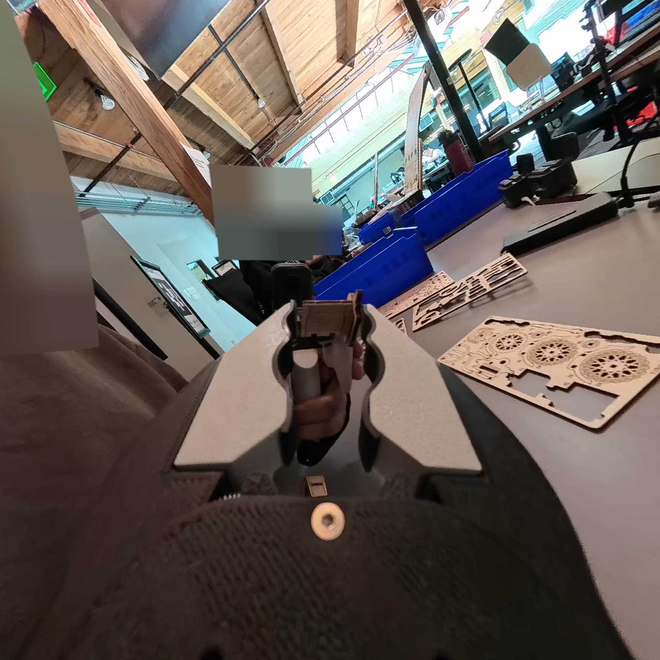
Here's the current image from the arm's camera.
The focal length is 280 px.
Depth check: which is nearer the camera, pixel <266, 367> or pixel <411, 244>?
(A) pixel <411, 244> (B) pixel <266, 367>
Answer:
B
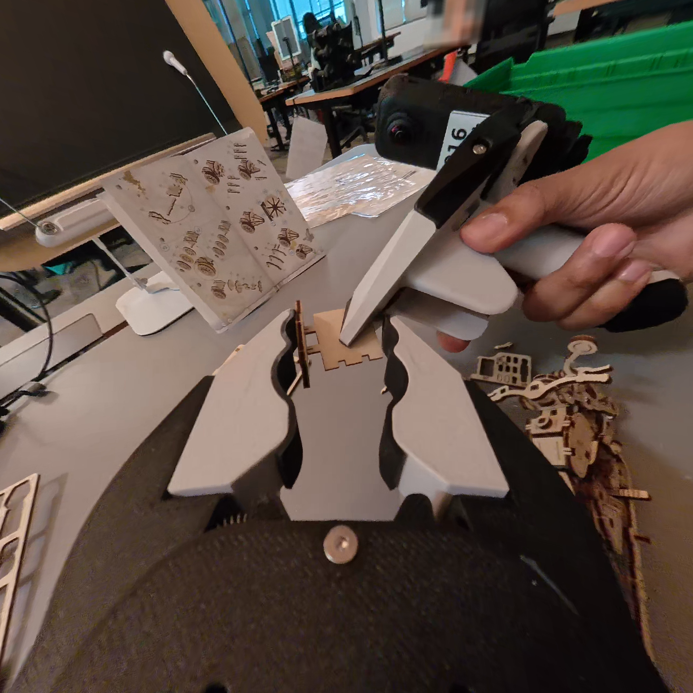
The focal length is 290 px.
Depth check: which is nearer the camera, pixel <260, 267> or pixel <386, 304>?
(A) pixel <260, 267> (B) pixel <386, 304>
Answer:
B
